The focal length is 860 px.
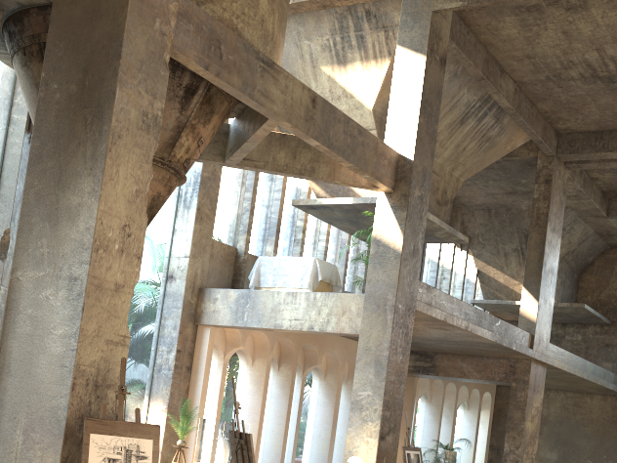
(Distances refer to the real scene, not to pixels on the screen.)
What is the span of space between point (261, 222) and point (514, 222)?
3323 centimetres

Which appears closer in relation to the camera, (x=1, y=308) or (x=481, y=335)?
(x=1, y=308)

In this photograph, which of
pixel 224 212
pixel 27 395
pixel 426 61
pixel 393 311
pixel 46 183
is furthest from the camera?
pixel 224 212

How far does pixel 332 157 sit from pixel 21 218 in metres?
5.63

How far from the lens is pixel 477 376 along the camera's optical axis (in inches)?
807

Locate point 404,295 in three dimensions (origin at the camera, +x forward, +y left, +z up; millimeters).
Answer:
(14192, -1593, -1052)

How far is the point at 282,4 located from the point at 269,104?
5.11 feet

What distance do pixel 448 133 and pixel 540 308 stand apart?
4801mm

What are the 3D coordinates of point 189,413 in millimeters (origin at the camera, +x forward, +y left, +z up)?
(15714, 2206, -3354)

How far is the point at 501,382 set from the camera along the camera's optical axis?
20330 mm

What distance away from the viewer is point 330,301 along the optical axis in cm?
1513

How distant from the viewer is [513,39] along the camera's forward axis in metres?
16.8

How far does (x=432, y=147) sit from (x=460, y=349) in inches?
253

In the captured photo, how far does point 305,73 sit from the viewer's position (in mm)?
17597

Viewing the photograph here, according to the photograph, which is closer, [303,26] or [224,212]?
[303,26]

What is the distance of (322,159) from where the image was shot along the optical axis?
47.4 ft

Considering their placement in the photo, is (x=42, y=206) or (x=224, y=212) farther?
(x=224, y=212)

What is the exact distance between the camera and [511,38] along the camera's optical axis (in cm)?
1677

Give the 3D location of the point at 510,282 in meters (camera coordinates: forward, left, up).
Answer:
(27.45, -6.49, -1.63)

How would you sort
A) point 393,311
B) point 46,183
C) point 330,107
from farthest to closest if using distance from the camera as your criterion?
point 393,311 > point 330,107 > point 46,183

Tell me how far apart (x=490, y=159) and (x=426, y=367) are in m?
5.31

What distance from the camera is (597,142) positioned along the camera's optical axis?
20.4 metres

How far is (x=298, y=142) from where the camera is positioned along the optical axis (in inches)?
570
